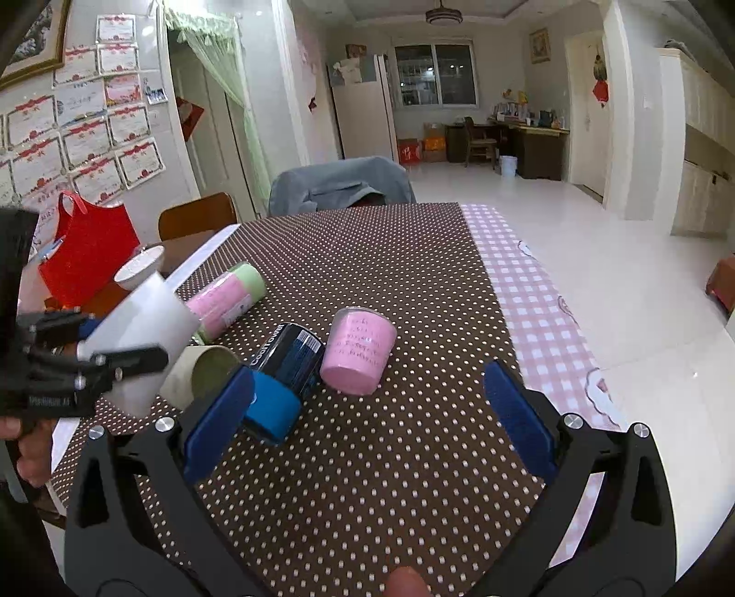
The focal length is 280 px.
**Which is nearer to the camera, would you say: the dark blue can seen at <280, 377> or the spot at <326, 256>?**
The dark blue can seen at <280, 377>.

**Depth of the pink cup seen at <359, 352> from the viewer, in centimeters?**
Approx. 24.4 cm.

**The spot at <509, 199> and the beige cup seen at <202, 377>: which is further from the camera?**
The spot at <509, 199>.

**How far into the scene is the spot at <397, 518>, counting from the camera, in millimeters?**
Approx. 160 mm.

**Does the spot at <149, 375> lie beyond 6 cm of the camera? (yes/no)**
Yes.

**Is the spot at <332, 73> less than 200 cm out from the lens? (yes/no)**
No.

